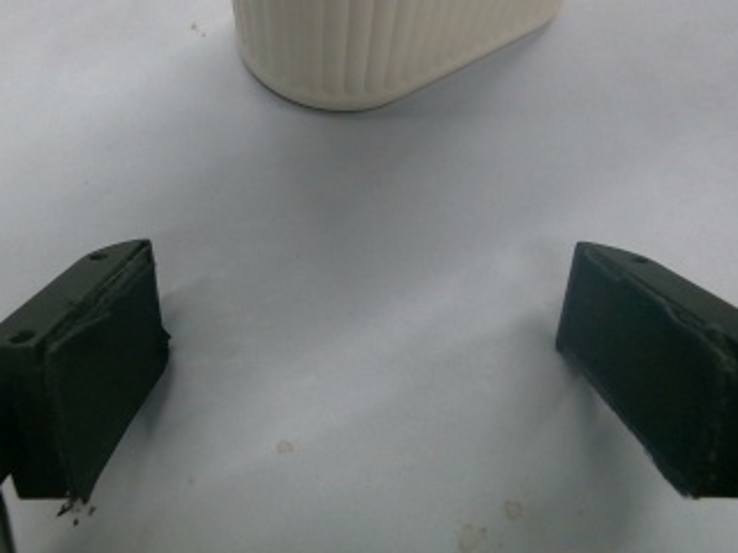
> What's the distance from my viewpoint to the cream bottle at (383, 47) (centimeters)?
Approx. 11.3 centimeters
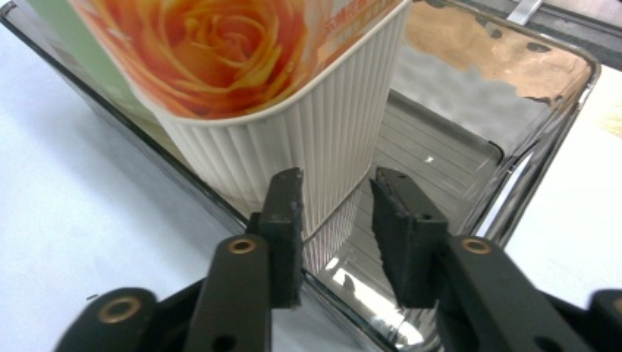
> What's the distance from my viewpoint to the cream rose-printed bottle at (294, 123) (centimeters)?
Approx. 8.1 centimeters
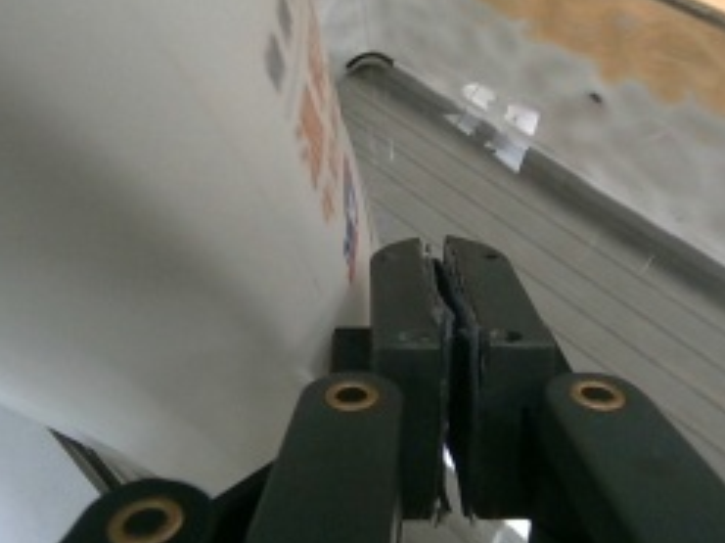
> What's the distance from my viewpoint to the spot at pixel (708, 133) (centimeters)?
Approx. 15.9 centimeters
